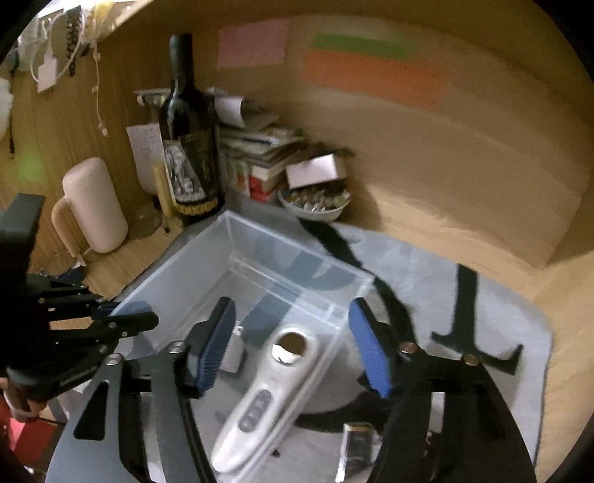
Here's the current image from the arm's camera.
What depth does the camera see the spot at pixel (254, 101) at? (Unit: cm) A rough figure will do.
35cm.

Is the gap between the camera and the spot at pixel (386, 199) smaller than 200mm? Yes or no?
No.

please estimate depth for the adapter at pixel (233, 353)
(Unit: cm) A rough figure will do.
19cm.

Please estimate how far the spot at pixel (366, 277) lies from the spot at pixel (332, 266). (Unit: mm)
31mm.

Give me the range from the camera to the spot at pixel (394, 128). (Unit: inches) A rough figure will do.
11in.

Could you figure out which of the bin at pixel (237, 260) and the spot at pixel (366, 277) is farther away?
The bin at pixel (237, 260).

